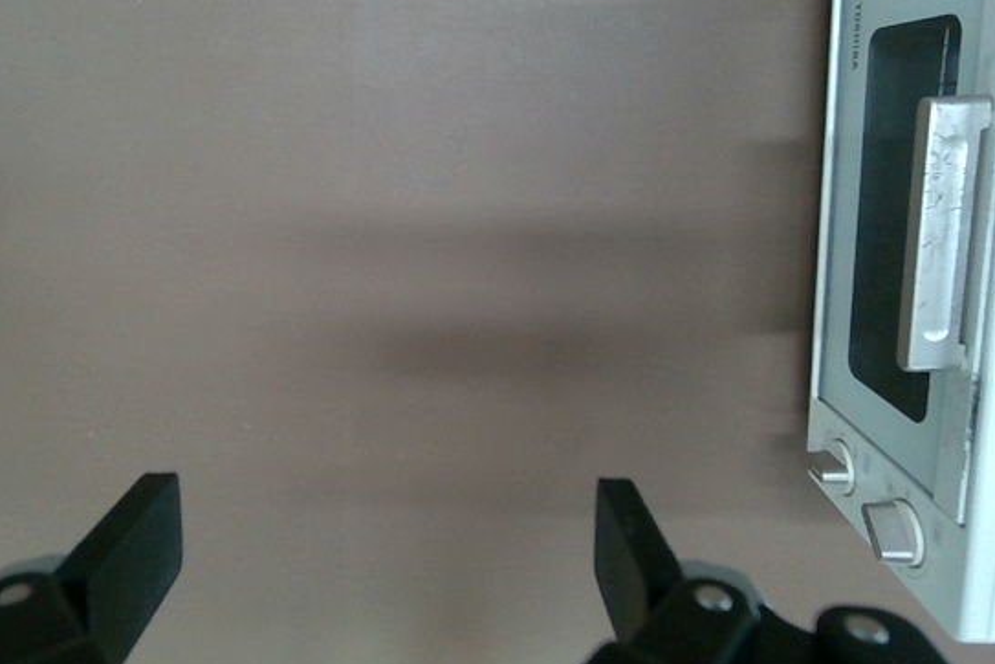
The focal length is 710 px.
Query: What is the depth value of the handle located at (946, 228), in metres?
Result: 0.334 m
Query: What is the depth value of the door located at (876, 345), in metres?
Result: 0.435 m
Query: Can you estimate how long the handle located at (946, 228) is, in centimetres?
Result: 13.3 cm
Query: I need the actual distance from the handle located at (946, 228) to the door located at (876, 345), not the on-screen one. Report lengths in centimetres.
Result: 12.7 cm
